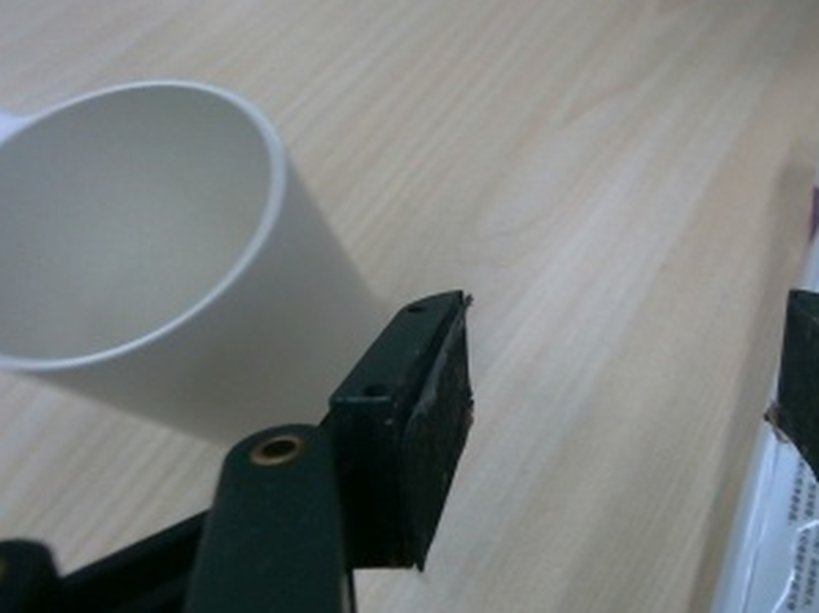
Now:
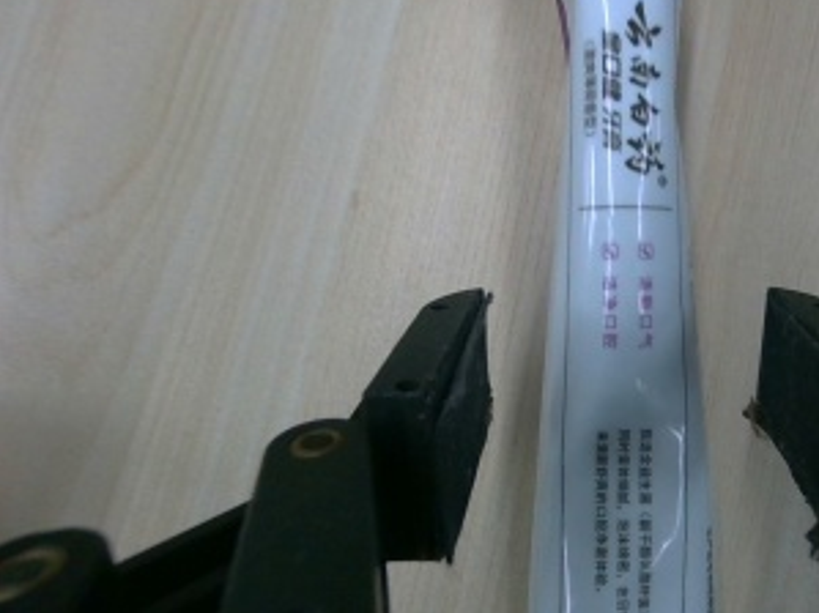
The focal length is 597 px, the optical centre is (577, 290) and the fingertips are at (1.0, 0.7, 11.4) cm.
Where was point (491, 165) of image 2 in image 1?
[750, 270]
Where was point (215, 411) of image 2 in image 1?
[548, 359]
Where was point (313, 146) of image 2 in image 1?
[645, 234]
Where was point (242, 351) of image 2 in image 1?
[574, 331]
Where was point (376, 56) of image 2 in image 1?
[693, 197]
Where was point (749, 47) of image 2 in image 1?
out of view
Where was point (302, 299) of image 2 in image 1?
[618, 312]
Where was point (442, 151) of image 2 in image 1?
[722, 255]
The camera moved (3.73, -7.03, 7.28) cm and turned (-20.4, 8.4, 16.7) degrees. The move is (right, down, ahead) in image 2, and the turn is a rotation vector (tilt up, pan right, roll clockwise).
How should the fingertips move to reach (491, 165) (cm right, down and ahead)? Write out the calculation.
In image 1: (750, 270)
Lens distortion: small
Corrected for the turn = (750, 270) rotated by (20.4, -8.4, -16.7) degrees = (624, 11)
Disparity in y = 11 - 165 = -154 px
Pixels from centre = 11 - 290 = -279 px
Depth = (focal length * move down - pixels from centre * move ahead) / disparity = (597 * (-7.03) - (-279) * 7.28) / (-154) = (-4196.91 - (-2031.12)) / (-154) = -2165.79 / (-154) = 14.1 cm
Right of the camera = (x - centre x) * depth / focal length = (491 - 577) * 14.1 / 597 = -2.0 cm
Down from the camera = (y - centre y) * depth / focal length = (165 - 290) * 14.1 / 597 = -3.0 cm
From the fingertips = (right, down, depth) - fingertips = (-2.0, -3.0, 14.1) - (1.0, 0.7, 11.4) = (-3.0, -3.7, 2.7) cm
Would the fingertips close on that exact spot? no
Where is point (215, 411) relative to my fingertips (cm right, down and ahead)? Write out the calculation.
In image 1: (548, 359)
Lens distortion: small
Corrected for the turn = (548, 359) rotated by (20.4, -8.4, -16.7) degrees = (448, 164)
Disparity in y = 164 - 411 = -247 px
Pixels from centre = 164 - 290 = -126 px
Depth = (focal length * move down - pixels from centre * move ahead) / disparity = (597 * (-7.03) - (-126) * 7.28) / (-247) = (-4196.91 - (-917.28)) / (-247) = -3279.63 / (-247) = 13.3 cm
Right of the camera = (x - centre x) * depth / focal length = (215 - 577) * 13.3 / 597 = -8.1 cm
Down from the camera = (y - centre y) * depth / focal length = (411 - 290) * 13.3 / 597 = 2.7 cm
From the fingertips = (right, down, depth) - fingertips = (-8.1, 2.7, 13.3) - (1.0, 0.7, 11.4) = (-9.1, 2.0, 1.9) cm
Would the fingertips close on that exact spot? no
